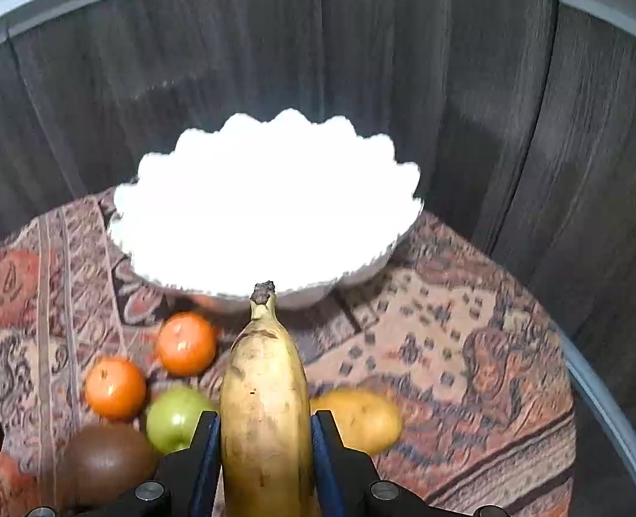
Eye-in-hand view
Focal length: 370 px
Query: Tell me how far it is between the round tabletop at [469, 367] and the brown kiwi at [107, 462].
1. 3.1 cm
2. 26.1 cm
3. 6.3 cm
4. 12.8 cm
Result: 2. 26.1 cm
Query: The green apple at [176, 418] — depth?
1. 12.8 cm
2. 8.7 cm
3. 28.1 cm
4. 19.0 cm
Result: 4. 19.0 cm
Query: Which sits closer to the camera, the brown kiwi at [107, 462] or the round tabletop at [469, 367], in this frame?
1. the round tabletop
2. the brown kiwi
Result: 2. the brown kiwi
